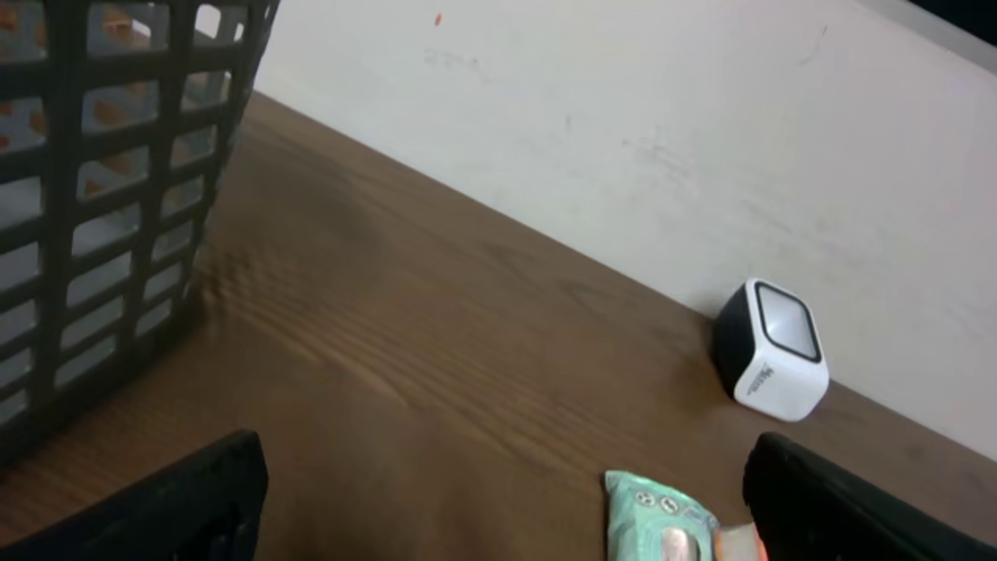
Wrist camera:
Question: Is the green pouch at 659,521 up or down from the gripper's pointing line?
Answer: down

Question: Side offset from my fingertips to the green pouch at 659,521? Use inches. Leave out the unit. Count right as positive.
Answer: +3.6

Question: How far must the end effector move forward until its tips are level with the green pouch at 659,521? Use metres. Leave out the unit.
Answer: 0.129

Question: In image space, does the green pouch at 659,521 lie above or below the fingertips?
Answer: below

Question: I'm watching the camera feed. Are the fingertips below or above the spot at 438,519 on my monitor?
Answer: above

